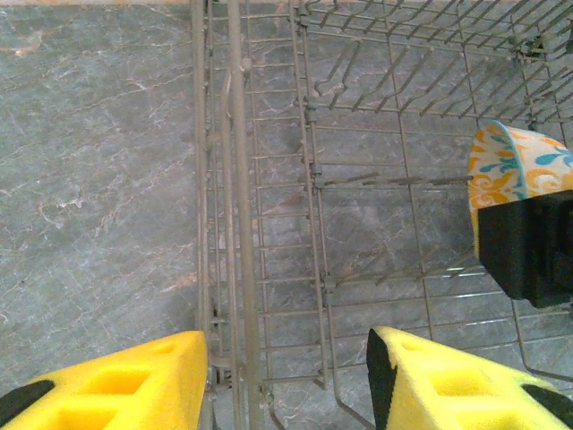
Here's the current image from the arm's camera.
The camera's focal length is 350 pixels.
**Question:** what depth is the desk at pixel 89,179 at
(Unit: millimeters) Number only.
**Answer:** 335

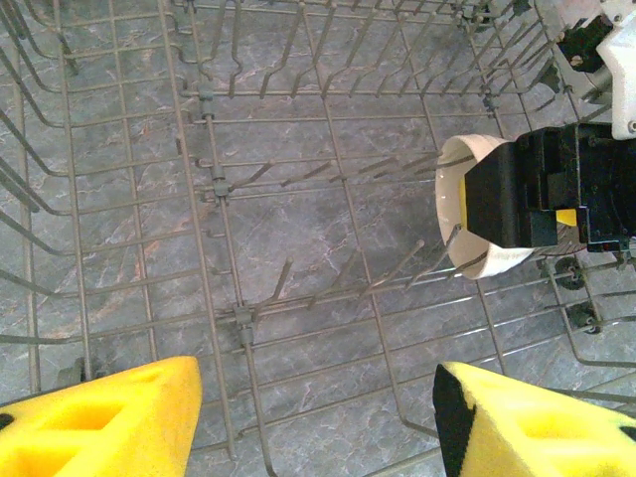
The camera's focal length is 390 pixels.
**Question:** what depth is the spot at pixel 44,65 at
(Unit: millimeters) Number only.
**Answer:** 329

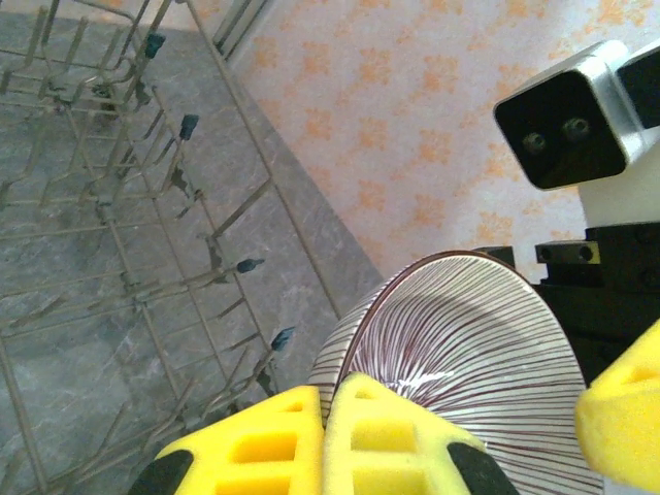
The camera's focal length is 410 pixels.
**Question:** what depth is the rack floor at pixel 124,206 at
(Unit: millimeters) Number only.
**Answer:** 380

